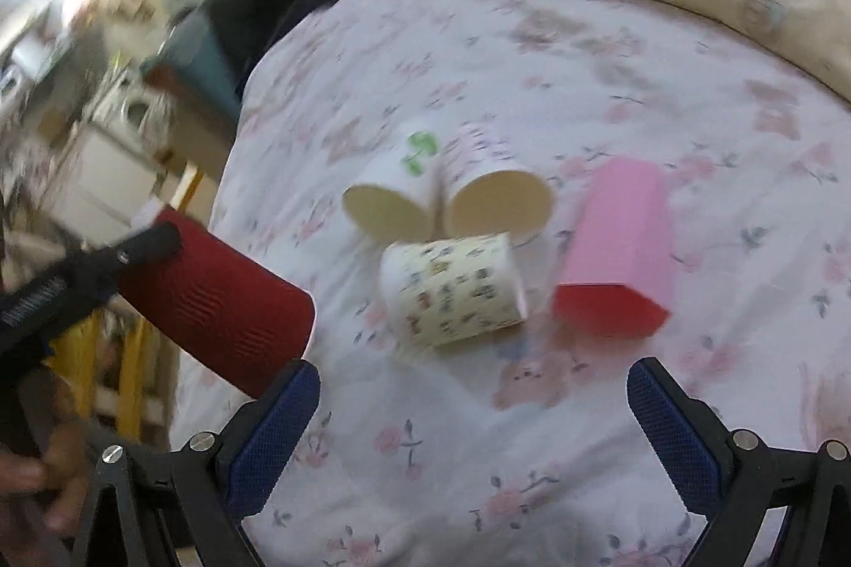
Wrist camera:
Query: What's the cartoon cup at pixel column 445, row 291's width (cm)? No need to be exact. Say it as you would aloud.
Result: Eight centimetres
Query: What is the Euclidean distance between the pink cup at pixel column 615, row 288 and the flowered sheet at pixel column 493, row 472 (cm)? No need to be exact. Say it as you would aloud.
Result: Twelve centimetres
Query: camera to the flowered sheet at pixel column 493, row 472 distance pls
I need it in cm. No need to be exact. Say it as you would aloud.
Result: Nineteen centimetres
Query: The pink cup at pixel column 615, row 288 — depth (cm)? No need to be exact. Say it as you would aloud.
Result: Sixteen centimetres
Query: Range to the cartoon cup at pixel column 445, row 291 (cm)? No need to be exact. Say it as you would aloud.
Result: Twenty centimetres
